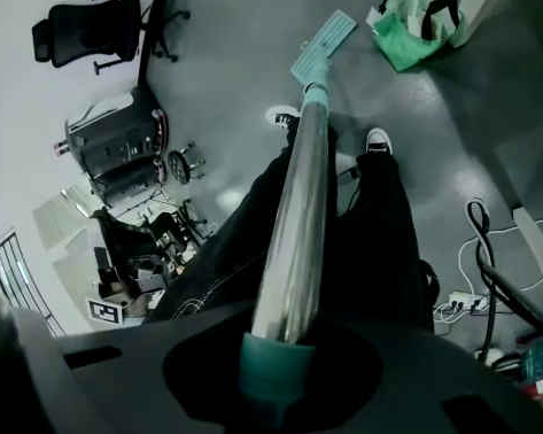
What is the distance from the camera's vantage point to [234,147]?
1.189 m

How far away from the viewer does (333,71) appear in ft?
1.888

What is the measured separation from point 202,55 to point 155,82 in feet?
3.237

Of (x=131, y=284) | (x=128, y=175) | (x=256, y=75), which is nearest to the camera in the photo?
(x=131, y=284)

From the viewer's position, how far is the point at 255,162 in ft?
3.743

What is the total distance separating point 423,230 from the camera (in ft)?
2.209

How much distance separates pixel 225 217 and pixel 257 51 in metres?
1.489

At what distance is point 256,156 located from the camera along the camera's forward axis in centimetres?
110.6

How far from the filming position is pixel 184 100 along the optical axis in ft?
4.168

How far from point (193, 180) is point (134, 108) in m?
1.058

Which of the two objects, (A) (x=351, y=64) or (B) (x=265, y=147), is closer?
(A) (x=351, y=64)

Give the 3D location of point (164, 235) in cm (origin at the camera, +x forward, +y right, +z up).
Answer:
(225.4, -151.0, -27.5)

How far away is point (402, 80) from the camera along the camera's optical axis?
44.2 cm

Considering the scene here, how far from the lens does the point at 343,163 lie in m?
0.778

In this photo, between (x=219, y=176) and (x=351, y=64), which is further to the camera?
(x=219, y=176)

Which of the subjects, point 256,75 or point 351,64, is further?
point 256,75

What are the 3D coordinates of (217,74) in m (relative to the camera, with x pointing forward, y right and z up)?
(0.929, -0.370, 0.945)

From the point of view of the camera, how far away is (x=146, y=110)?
1.477 metres

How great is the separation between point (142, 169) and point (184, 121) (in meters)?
1.266

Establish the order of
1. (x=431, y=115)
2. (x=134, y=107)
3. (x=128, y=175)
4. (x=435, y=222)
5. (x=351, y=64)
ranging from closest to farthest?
(x=431, y=115), (x=351, y=64), (x=435, y=222), (x=134, y=107), (x=128, y=175)

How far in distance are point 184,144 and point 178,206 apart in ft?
4.457

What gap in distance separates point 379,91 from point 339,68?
19.5cm

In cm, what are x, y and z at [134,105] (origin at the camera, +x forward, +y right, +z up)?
(141.4, -150.7, 120.0)
